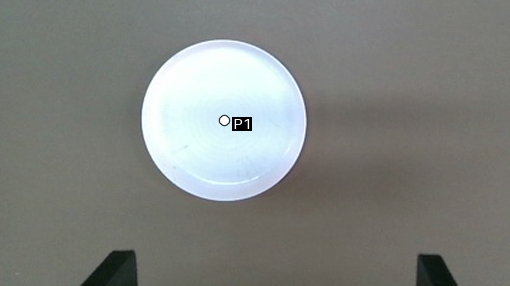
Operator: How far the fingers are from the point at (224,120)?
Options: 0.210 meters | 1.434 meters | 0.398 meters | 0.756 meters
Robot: 0.398 meters
